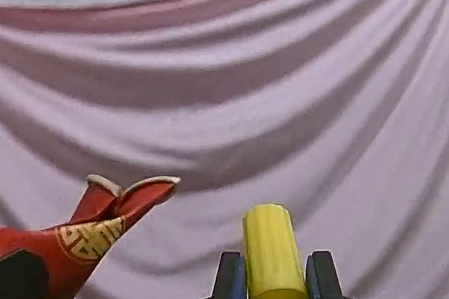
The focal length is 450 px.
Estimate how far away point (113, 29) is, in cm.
108.0
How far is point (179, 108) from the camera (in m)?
1.089
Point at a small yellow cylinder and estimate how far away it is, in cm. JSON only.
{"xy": [272, 268], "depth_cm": 11.1}
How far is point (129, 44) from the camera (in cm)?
107.5
